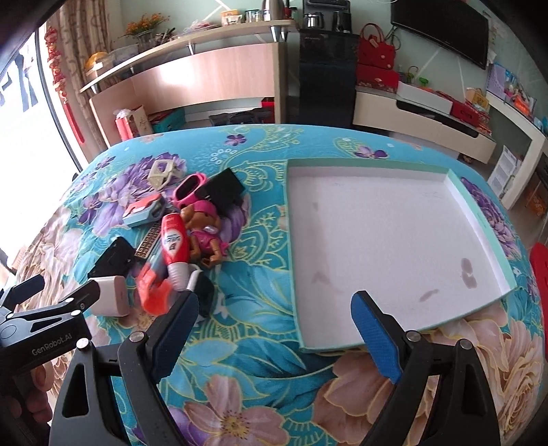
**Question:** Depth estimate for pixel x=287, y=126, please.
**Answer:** Roughly 15.0 in.

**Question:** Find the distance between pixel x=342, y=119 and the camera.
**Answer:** It's roughly 42.9 in from the lens.

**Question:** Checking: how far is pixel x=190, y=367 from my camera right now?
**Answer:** I'd estimate 5.7 in.

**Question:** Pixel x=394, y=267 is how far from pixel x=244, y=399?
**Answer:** Straight line: 7.4 in.

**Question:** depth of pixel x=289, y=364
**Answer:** Around 5.8 in.

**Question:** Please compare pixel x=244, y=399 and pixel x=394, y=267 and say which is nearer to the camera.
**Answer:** It's pixel x=244, y=399.

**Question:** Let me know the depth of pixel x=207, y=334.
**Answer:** 6.5 in, roughly.

